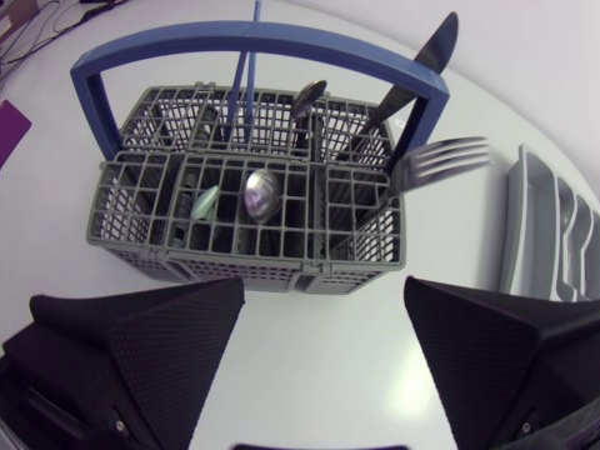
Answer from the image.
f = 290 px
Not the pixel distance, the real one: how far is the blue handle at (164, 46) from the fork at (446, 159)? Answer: 14.3 centimeters
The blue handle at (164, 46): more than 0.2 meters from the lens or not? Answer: Nope
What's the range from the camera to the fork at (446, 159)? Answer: 12.1 centimeters
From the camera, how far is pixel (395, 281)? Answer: 29.3 centimeters
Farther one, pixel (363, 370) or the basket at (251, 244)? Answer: Pixel (363, 370)
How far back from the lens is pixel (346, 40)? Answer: 10.8 centimeters
